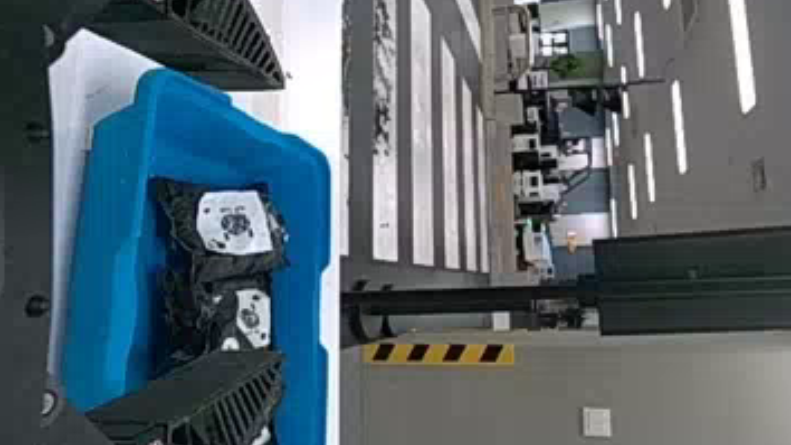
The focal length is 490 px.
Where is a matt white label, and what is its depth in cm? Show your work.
Location: (233, 215)
Edges: (197, 225), (266, 221)
Span in pixels = sqrt((266 - 197)**2 + (225 - 221)**2) = 69 px
Actual span ~ 5.8 cm
Depth = focal length * actual span / span in pixels = 490 * 5.8 / 69 = 41.2 cm
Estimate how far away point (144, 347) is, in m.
0.357
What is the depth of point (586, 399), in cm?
227.0
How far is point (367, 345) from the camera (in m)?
2.567
